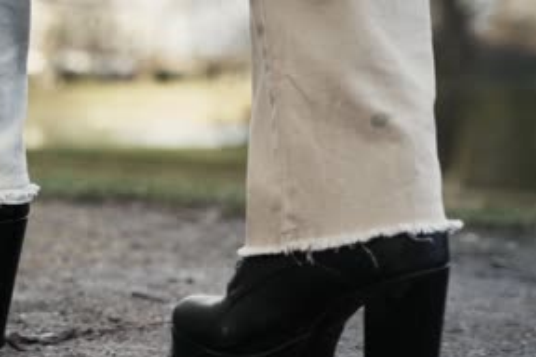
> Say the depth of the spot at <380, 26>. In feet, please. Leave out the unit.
4.4
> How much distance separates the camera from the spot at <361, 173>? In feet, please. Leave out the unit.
4.5
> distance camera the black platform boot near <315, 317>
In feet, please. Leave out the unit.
4.7
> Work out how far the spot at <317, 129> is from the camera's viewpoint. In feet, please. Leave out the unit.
4.5
